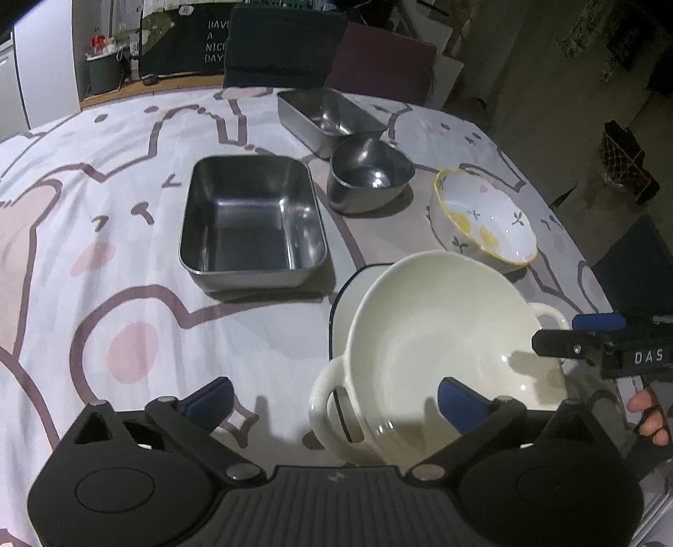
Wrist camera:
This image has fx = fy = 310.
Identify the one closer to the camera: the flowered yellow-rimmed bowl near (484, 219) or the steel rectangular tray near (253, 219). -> The steel rectangular tray.
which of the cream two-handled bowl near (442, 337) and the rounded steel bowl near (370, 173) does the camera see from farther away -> The rounded steel bowl.
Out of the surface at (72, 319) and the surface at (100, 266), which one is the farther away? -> The surface at (100, 266).
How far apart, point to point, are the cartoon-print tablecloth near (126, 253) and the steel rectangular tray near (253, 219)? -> 121 mm.
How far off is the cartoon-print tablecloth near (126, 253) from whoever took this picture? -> 226 mm.
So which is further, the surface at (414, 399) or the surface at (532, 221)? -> The surface at (532, 221).
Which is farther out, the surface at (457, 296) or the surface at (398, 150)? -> The surface at (398, 150).
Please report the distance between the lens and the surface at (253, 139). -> 343 mm.
